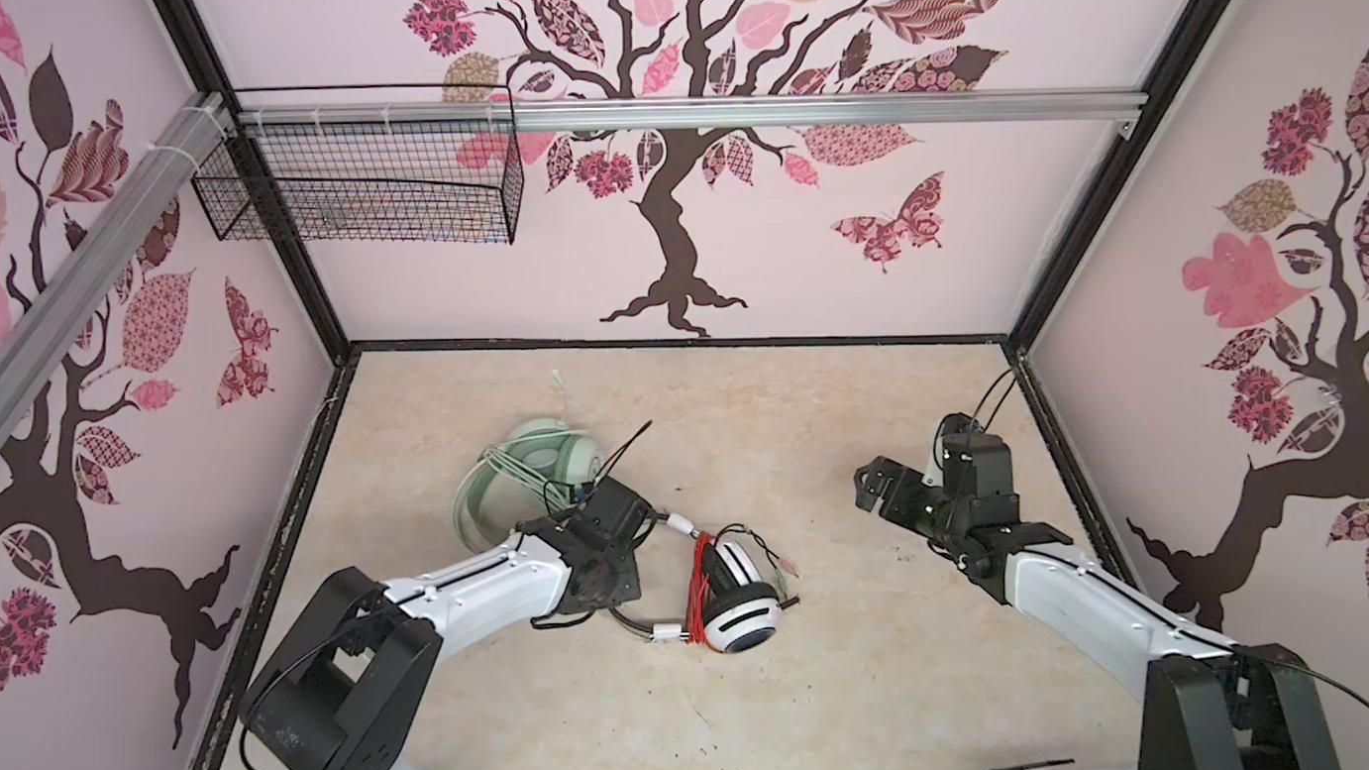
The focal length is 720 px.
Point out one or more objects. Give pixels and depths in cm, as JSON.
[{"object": "black wire basket", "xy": [433, 181], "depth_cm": 80.6}]
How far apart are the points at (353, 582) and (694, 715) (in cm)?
50.7
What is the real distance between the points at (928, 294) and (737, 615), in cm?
69.5
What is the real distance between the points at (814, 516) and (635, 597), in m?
0.327
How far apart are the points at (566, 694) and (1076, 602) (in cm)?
57.4
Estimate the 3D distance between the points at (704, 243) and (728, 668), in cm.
64.0
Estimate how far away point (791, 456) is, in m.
1.087
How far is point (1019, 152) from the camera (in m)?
1.025
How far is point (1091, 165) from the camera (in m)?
1.038
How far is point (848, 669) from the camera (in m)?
0.886
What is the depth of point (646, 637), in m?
0.870
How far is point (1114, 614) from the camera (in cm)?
52.5
